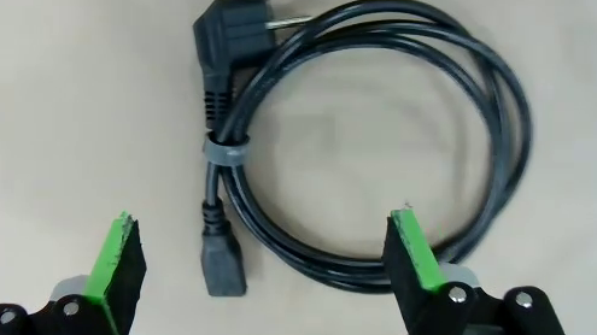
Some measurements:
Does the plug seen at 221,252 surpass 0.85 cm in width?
yes

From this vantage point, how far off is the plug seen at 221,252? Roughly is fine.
Looks like 9 in.

